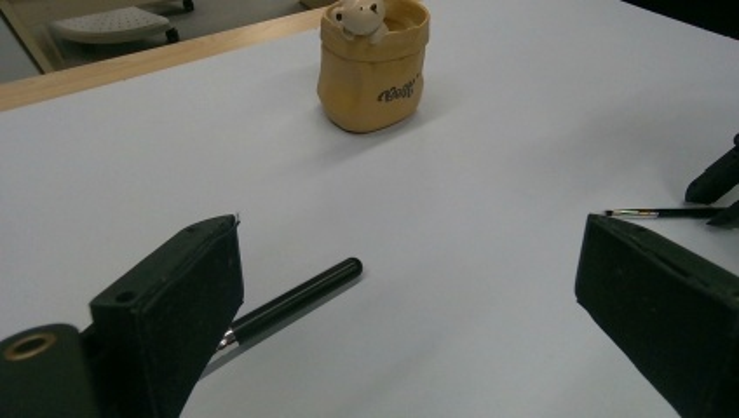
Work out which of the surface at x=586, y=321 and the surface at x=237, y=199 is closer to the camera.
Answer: surface at x=586, y=321
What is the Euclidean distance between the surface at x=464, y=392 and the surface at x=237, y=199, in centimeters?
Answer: 17.7
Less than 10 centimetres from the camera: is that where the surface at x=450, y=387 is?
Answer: no
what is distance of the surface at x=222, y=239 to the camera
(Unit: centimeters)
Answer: 8.3
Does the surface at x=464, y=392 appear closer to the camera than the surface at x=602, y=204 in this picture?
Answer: yes
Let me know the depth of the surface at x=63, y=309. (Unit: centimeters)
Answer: 19.5
